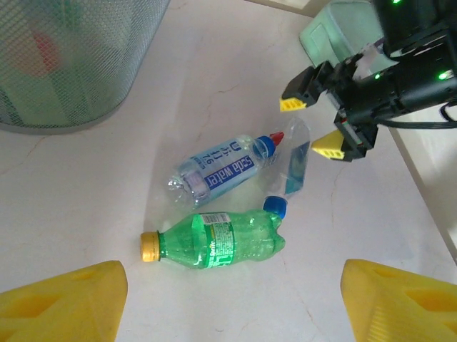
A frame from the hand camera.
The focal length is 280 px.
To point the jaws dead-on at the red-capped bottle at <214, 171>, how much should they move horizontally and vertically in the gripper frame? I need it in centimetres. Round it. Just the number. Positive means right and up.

(-2, -7)

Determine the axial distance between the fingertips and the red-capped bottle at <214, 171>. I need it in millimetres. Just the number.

219

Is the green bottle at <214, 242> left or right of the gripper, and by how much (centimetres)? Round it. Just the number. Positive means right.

-2

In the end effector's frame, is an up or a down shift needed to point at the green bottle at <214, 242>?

down

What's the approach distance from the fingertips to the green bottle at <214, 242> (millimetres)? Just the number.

158

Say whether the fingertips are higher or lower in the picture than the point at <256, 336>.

higher

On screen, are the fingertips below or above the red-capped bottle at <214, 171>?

below

